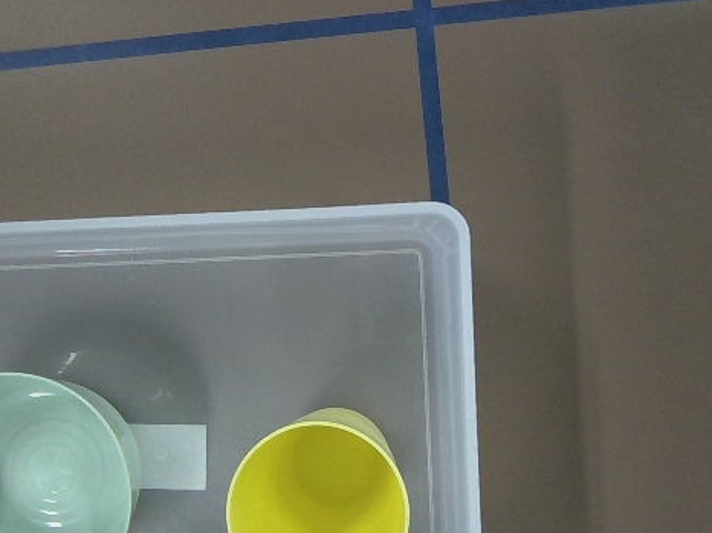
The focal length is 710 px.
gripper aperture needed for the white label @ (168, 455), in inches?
The span of the white label @ (168, 455) from edge to edge is 1.4 inches.

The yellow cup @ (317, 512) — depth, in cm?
The distance between the lens and the yellow cup @ (317, 512) is 36.2 centimeters.

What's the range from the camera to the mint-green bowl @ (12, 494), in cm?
The camera is separated from the mint-green bowl @ (12, 494) by 37.6 centimeters.

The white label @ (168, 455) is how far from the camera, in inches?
The white label @ (168, 455) appears at a camera distance of 15.0 inches.

